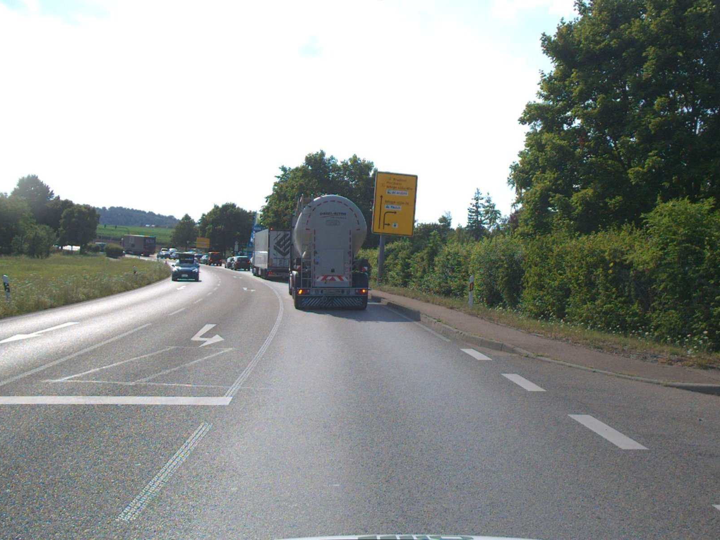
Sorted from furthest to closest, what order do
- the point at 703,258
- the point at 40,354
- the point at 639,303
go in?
1. the point at 639,303
2. the point at 703,258
3. the point at 40,354

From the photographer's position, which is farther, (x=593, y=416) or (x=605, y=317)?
(x=605, y=317)

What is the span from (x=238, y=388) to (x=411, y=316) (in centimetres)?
1341

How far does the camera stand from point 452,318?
1953 cm

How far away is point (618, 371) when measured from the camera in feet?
36.1

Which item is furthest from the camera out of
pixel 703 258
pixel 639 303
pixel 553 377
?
pixel 639 303

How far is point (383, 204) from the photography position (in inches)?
1696

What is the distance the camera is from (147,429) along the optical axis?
6804mm

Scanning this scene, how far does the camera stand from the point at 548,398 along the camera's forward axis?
8.83m

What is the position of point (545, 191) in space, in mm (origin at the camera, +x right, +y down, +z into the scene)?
(5747, -2305, 22349)

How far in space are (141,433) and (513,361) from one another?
7.13 m

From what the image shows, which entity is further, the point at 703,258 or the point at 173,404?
the point at 703,258

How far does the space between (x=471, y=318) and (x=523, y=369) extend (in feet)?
27.3

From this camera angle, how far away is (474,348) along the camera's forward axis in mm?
13973

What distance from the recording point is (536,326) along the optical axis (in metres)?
16.2

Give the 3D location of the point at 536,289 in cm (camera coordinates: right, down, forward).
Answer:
(463, 48, 1897)

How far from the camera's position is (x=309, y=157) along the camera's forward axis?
78.2 m

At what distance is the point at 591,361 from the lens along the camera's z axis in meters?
11.9

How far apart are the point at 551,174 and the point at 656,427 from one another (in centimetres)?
1634

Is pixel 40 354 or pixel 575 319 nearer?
pixel 40 354

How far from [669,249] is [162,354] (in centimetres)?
940

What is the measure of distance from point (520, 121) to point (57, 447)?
2179cm

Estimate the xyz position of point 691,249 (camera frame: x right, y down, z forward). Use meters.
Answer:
(6.21, -0.35, 13.46)
